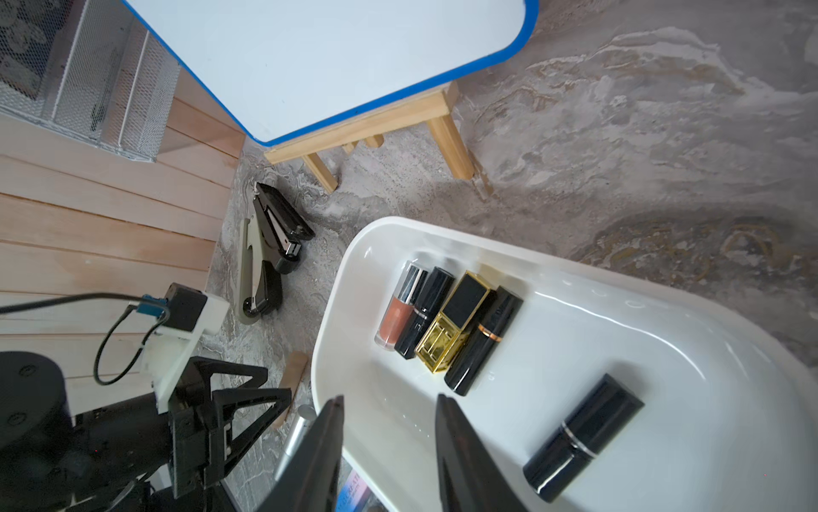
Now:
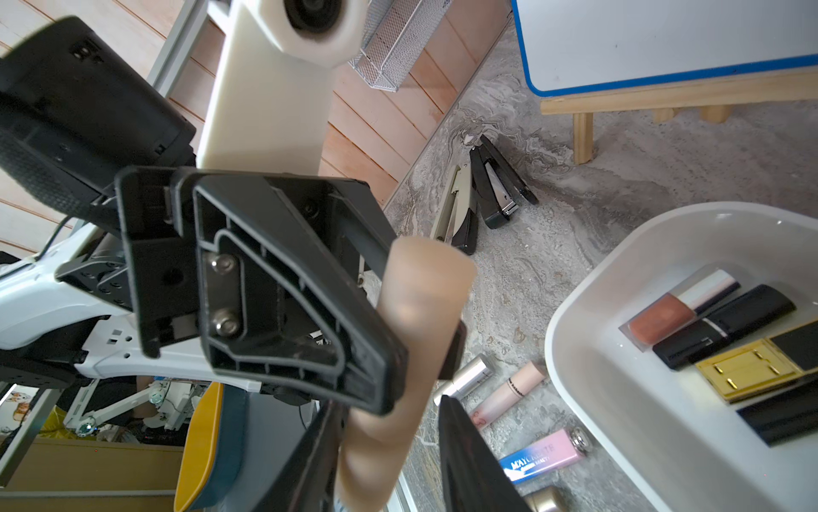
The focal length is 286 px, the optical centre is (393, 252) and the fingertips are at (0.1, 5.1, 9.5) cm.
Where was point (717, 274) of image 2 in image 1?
[411, 268]
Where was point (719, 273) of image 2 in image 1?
[411, 267]
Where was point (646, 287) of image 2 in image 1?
[385, 291]
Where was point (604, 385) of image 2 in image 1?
[384, 388]
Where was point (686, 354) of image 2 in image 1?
[410, 342]
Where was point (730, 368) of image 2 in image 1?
[430, 342]
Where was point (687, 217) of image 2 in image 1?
[368, 236]
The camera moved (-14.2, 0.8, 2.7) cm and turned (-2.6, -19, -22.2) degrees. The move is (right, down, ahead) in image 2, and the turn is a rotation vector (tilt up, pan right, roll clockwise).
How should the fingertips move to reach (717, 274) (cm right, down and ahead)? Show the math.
Match in image 1: (411, 268)
Lens distortion: small
With the camera's turn undone = (411, 268) rotated by (2.6, 19, 22.2) degrees = (504, 281)
Shift in x = 504 − 717 = -213 px
Pixels from centre = 504 − 393 = 111 px
Depth = (focal length × move right − pixels from centre × move ahead) / shift = (286 × (-14.2) − 111 × 2.7) / (-213) = (-4061.2 − 299.7) / (-213) = -4360.9 / (-213) = 20.5 cm
Right of the camera ≈ 23.4 cm
Down from the camera ≈ 1.5 cm
Offset = (right, down, depth) − fingertips = (23.4, 1.5, 20.5) − (0.1, 5.1, 9.5) = (23.3, -3.6, 11.0) cm
If I closed now, would that point be between the fingertips? no
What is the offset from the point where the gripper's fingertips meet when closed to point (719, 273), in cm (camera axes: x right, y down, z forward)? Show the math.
Match in image 1: (411, 267)
Lens distortion: small
With the camera's turn undone = (411, 267) rotated by (2.6, 19, 22.2) degrees = (504, 280)
Shift in x = 504 − 719 = -215 px
Pixels from centre = 504 − 393 = 111 px
Depth = (focal length × move right − pixels from centre × move ahead) / shift = (286 × (-14.2) − 111 × 2.7) / (-215) = (-4061.2 − 299.7) / (-215) = -4360.9 / (-215) = 20.3 cm
Right of the camera ≈ 23.3 cm
Down from the camera ≈ 1.4 cm
Offset = (right, down, depth) − fingertips = (23.3, 1.4, 20.3) − (0.1, 5.1, 9.5) = (23.2, -3.7, 10.8) cm
If I closed now, would that point be between the fingertips? no
